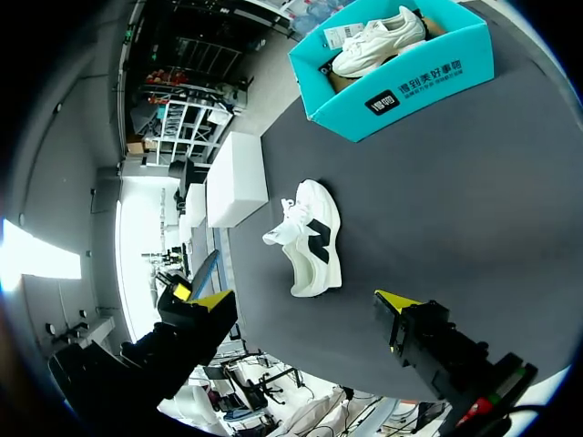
In camera coordinates, pixel <272, 98> has a depth of 2.15 m.
In camera coordinates, pixel <415, 145> has a depth of 0.31 m.
In camera coordinates, pixel <264, 148> has a depth of 0.73 m.
In camera coordinates, pixel <260, 367> has a depth of 2.56 m.
In camera coordinates, pixel <184, 163> has a depth of 3.77 m.
